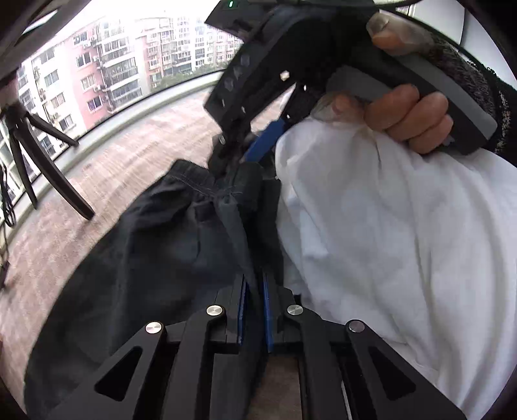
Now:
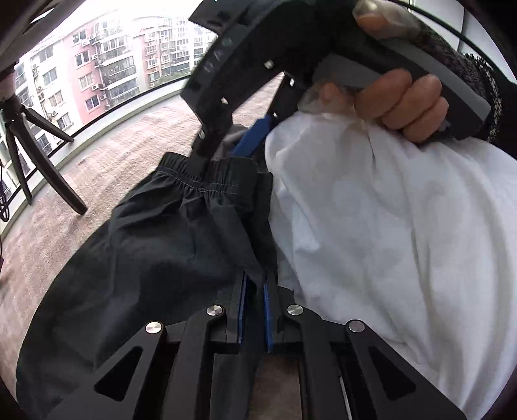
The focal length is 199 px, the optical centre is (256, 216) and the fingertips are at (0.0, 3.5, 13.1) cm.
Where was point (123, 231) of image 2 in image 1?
[132, 236]
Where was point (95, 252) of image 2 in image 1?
[105, 257]
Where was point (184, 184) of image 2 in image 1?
[195, 190]
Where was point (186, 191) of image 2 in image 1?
[196, 196]
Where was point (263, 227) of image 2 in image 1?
[269, 232]
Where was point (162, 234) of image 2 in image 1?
[169, 238]
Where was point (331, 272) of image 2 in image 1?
[337, 277]
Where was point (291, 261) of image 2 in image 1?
[299, 267]
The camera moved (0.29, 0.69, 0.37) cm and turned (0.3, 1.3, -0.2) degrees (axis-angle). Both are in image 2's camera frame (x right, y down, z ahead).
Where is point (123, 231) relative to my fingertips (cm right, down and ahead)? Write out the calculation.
Match in image 1: (132, 236)
Lens distortion: too large to triangulate
Depth by eye ≈ 13.2 cm
Right of the camera ≈ -10.5 cm
Down from the camera ≈ 1.2 cm
From the fingertips = (right, down, depth) - fingertips = (-10.5, 1.2, 13.2) - (0.0, 3.5, 13.1) = (-10.5, -2.3, 0.1) cm
Is that point where the fingertips would close? no
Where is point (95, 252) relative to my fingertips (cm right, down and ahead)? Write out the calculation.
Match in image 1: (105, 257)
Lens distortion: too large to triangulate
Depth by eye ≈ 12.9 cm
Right of the camera ≈ -14.0 cm
Down from the camera ≈ 3.1 cm
From the fingertips = (right, down, depth) - fingertips = (-14.0, 3.1, 12.9) - (0.0, 3.5, 13.1) = (-14.0, -0.4, -0.2) cm
Is that point where the fingertips would close? no
